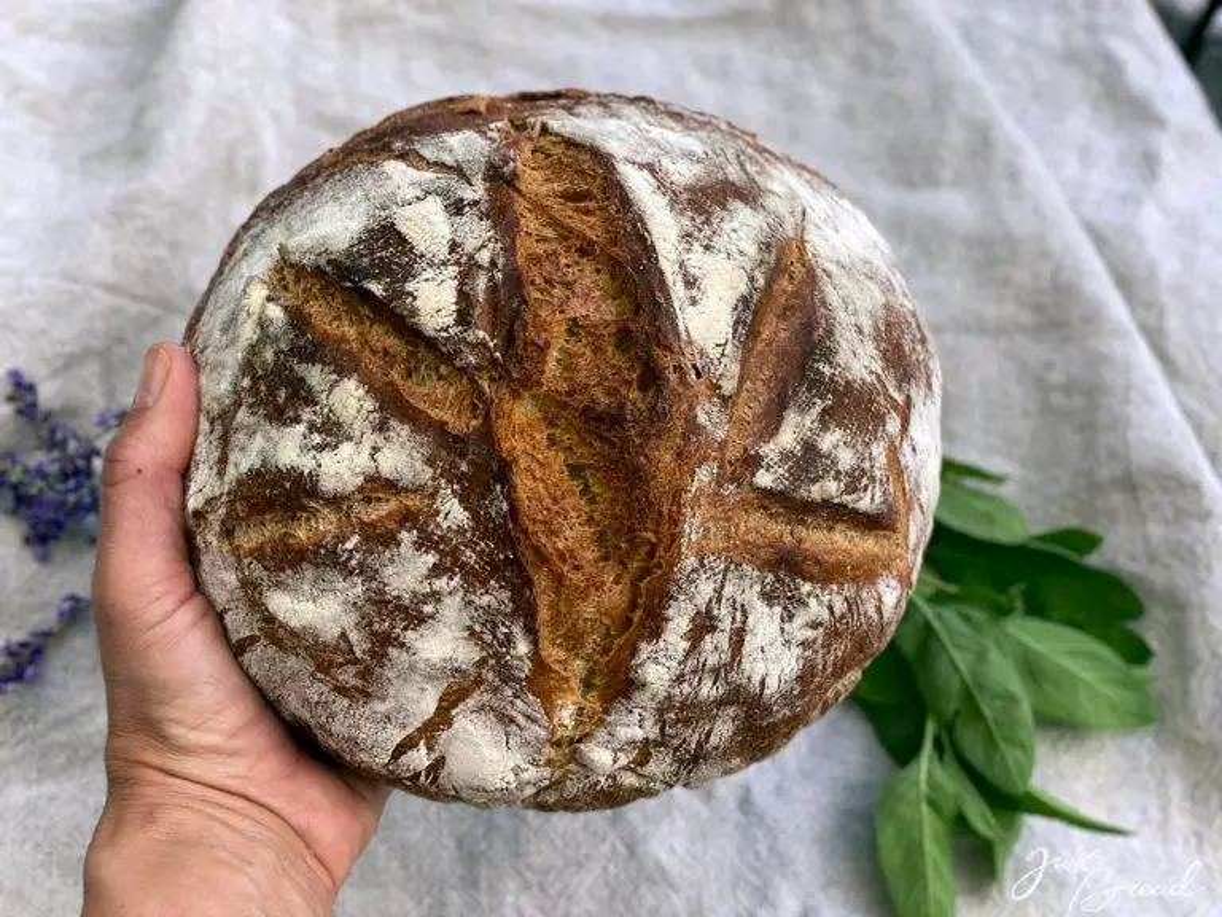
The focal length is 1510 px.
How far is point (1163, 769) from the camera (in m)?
0.576
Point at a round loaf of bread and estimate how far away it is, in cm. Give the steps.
Location: (556, 448)
Edge pixels: (193, 473), (937, 422)
Span in pixels = √((937 - 193)² + (473 - 422)²) = 746 px
Real span ≈ 20.5 cm
Depth = focal length × real span / span in pixels = 1510 × 20.5 / 746 = 41.5 cm
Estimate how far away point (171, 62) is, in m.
0.594
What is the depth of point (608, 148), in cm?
42.6
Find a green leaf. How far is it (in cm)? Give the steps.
Location: (1039, 580)
Edge pixels: (930, 546), (1143, 612)
Span in pixels = √((1143 - 930)² + (612 - 546)²) = 223 px
Real span ≈ 8.6 cm
Depth = focal length × real span / span in pixels = 1510 × 8.6 / 223 = 58.2 cm
